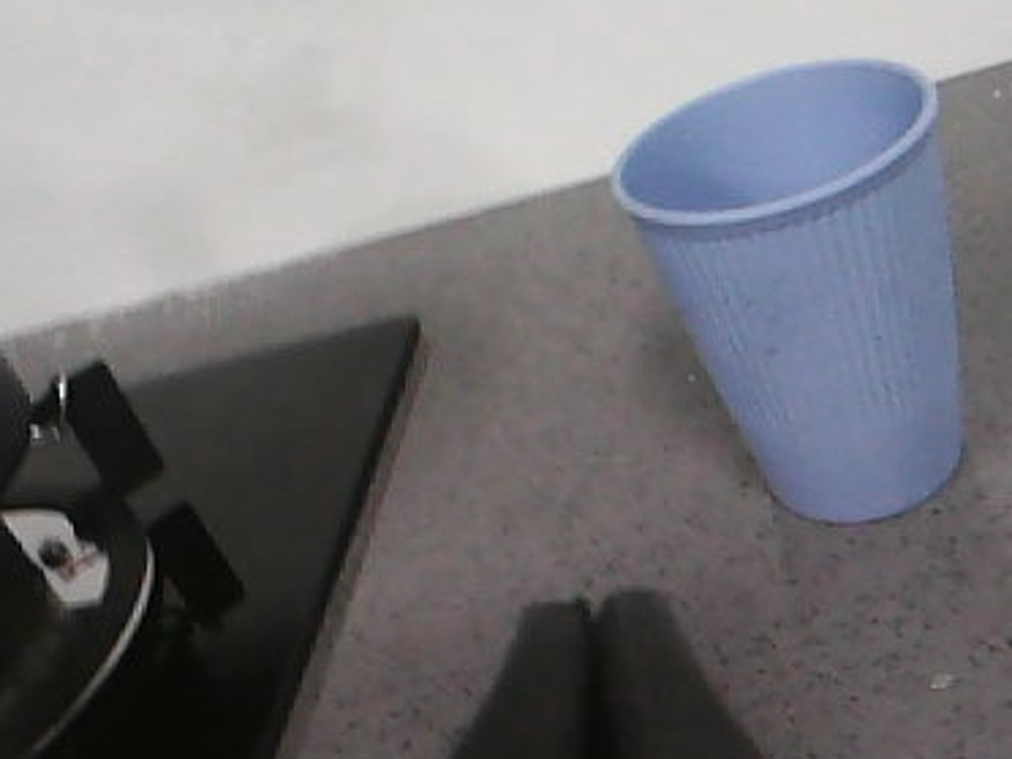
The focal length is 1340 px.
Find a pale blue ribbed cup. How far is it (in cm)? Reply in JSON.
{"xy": [790, 210], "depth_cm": 29.4}
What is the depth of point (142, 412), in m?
0.53
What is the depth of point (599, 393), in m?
0.46
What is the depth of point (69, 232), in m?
0.65
